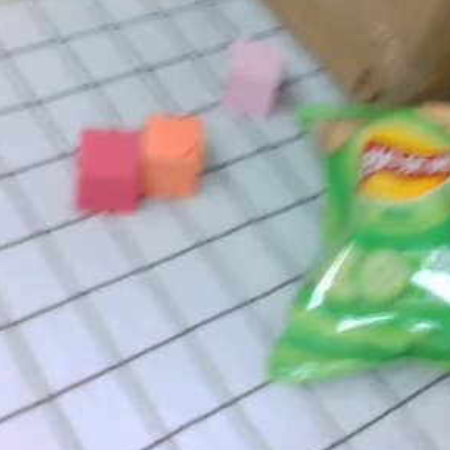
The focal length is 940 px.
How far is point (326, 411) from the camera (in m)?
0.507
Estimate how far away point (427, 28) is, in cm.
58.0
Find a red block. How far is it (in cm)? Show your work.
Position in the image: (109, 159)
Edges: (109, 130), (109, 210)
Span in the image = 210 - 130 = 80 px
True span: about 4.8 cm
Distance from the camera = focal length * true span / span in the image = 940 * 4.8 / 80 = 56.4 cm
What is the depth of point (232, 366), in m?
0.512
